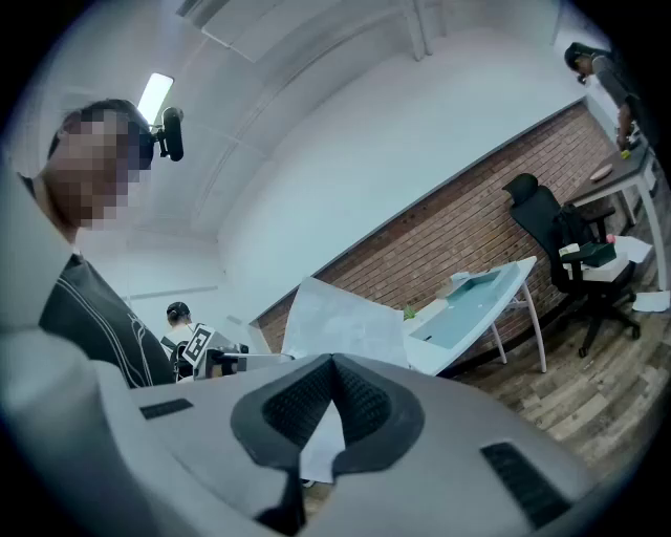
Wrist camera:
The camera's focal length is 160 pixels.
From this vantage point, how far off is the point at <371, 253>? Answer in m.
1.33 metres
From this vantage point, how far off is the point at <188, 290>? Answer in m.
1.60 metres
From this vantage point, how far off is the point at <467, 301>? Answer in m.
0.62 metres
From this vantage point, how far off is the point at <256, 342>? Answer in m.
1.90 metres
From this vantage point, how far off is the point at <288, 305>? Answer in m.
1.77 metres
